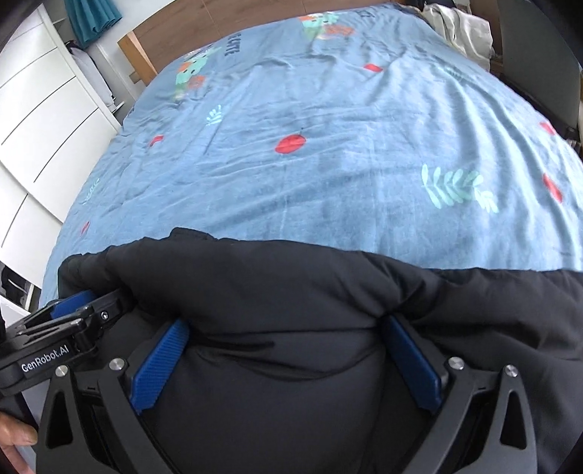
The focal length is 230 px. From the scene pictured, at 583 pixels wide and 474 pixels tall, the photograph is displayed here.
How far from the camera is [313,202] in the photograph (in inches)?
8.68

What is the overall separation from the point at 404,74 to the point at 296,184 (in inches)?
13.52

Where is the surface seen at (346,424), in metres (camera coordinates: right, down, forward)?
(0.027, 0.088, 0.081)

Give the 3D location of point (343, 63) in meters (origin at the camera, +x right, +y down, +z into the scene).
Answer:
(0.118, -0.396, 0.406)

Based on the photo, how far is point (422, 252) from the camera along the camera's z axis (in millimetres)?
164

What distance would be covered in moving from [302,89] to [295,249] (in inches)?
15.33

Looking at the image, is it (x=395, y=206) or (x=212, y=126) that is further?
(x=212, y=126)

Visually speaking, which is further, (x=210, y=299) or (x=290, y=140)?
(x=290, y=140)

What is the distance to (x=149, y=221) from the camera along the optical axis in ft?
0.939

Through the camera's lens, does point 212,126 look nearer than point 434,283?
No

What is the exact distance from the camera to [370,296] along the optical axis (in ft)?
0.339

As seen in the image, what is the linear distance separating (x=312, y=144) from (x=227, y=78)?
0.527 m

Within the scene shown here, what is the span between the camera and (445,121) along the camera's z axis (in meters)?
0.232

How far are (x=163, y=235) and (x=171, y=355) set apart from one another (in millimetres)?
216

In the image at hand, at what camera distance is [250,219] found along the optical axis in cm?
23.3

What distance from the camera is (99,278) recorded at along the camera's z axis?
0.379 feet

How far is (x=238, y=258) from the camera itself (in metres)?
0.107

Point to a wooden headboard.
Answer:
(247,10)
